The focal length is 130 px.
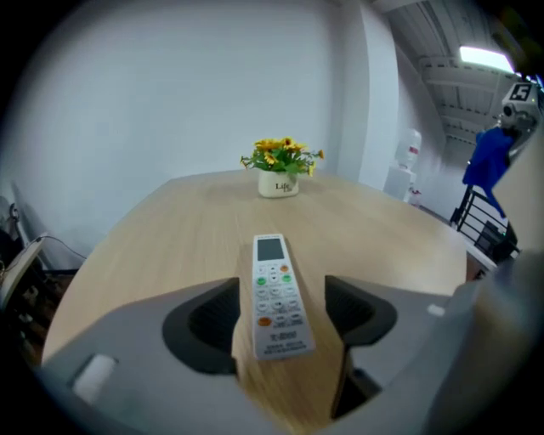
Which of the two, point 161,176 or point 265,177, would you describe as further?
point 161,176

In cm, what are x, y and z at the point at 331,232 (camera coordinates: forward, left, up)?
(22.1, -10.7, -3.1)

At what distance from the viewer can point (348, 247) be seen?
0.19 meters

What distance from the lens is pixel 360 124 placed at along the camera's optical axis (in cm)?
67.1

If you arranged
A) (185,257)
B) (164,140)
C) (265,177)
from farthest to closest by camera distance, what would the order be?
(164,140)
(265,177)
(185,257)

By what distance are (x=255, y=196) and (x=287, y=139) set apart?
17.5 cm

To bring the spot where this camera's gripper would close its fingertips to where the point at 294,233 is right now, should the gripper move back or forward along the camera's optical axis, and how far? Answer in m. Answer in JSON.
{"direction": "forward", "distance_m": 0.108}

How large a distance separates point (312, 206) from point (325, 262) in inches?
7.11

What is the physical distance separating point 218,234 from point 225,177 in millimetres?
415

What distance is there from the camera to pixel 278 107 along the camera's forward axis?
24.98 inches

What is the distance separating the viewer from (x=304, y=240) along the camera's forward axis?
200 mm

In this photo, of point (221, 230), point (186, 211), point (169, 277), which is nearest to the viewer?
point (169, 277)

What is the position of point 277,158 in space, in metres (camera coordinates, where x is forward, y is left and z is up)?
(0.297, -0.012, 0.139)

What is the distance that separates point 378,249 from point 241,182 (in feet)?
1.54

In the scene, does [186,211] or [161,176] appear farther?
[161,176]

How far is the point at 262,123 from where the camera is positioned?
2.171 feet

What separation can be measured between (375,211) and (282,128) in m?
0.70

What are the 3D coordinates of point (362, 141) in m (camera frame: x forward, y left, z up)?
(0.705, -0.620, 0.511)

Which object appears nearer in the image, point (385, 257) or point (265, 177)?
point (385, 257)

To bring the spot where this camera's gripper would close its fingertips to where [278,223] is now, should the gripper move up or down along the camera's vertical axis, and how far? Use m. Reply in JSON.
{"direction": "up", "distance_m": 0.037}

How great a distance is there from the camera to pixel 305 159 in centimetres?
32.9

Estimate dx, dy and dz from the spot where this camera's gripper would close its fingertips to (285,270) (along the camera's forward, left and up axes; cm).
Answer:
(2.2, -0.6, -0.7)

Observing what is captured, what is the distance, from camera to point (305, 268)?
0.499 ft

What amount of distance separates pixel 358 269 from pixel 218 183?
50.6 centimetres

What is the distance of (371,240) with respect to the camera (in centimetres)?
20.0

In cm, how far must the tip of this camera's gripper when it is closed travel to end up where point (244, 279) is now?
5.3

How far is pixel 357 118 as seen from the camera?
0.68 m
